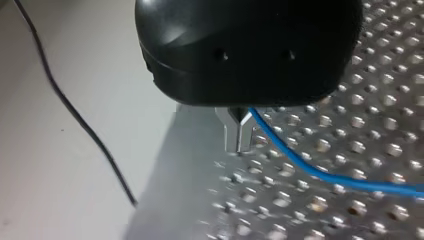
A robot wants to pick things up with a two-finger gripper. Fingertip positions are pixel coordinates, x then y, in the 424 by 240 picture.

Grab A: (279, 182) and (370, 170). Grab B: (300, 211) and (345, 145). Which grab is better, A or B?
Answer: B

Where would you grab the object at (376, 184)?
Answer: [[314, 197], [332, 158]]

